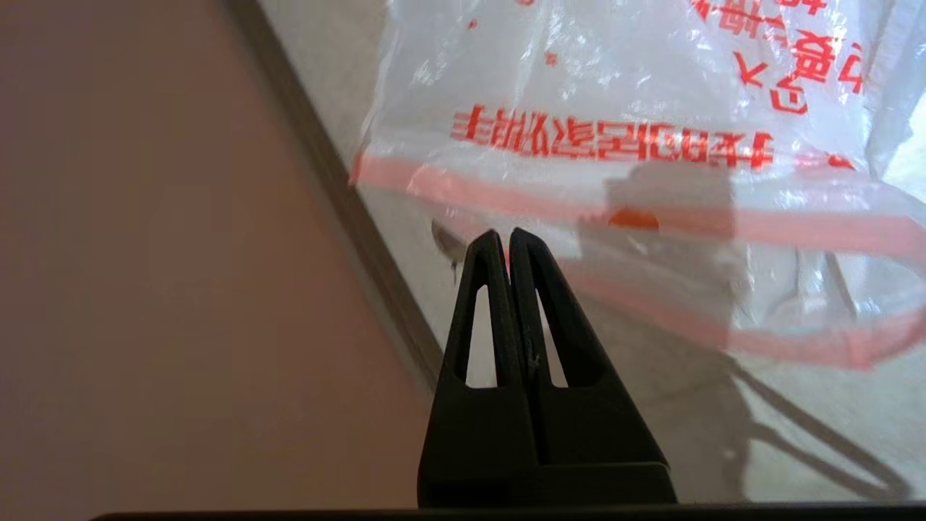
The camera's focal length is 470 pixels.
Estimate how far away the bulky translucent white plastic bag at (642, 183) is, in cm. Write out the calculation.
Physical size ≈ 32.3 cm
Endpoints: (366, 183), (884, 183)
Apparent size = 884 − 366 = 518 px
Depth = focal length × physical size ÷ apparent size = 470 × 32.3 ÷ 518 = 29.3 cm
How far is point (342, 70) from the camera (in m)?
0.436
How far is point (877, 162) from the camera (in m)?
0.253
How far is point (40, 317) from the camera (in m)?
0.234
